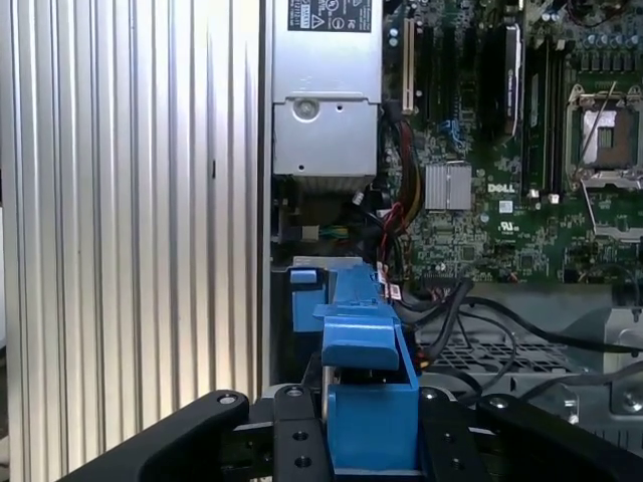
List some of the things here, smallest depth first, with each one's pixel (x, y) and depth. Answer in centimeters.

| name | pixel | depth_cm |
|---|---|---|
| silver power supply | [327, 72] | 23.8 |
| black cable | [593, 380] | 27.7 |
| black cable | [465, 378] | 31.3 |
| black cable | [553, 337] | 36.0 |
| black cable | [418, 306] | 38.8 |
| green motherboard | [533, 212] | 38.9 |
| black cable | [430, 315] | 39.0 |

